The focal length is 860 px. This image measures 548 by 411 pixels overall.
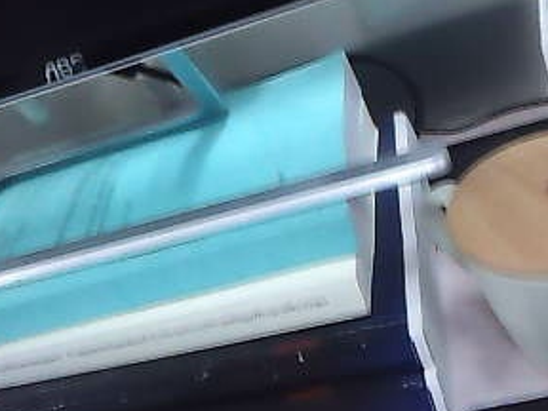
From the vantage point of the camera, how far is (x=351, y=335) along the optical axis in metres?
0.411

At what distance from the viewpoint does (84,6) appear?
42.8cm

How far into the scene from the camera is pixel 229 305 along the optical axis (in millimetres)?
432

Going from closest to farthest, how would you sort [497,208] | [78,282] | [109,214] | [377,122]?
1. [497,208]
2. [78,282]
3. [109,214]
4. [377,122]

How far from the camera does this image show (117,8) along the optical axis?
42.8 cm

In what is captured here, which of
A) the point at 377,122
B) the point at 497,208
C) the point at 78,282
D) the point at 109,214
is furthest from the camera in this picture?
the point at 377,122

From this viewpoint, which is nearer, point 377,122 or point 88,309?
point 88,309

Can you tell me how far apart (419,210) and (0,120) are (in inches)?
12.54

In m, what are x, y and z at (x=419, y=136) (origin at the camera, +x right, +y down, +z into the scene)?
(0.105, -0.050, 0.626)

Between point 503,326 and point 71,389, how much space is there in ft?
0.720

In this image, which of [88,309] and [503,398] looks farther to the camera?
[88,309]

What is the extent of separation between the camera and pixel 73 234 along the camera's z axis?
48.2 centimetres

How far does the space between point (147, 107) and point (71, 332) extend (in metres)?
0.190

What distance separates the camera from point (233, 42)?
611 millimetres

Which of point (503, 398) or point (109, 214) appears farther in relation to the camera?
point (109, 214)

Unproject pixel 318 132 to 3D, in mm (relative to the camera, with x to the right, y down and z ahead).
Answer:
(25, -41, 479)

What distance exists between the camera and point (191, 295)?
1.442ft

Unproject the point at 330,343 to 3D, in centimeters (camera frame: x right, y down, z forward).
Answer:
(2.6, 6.4, 41.3)

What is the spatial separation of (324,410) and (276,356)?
3.3 cm

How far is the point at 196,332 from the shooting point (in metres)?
0.439

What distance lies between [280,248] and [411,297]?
66mm

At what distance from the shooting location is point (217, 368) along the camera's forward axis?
0.430 metres

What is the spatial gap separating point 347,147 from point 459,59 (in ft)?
0.611
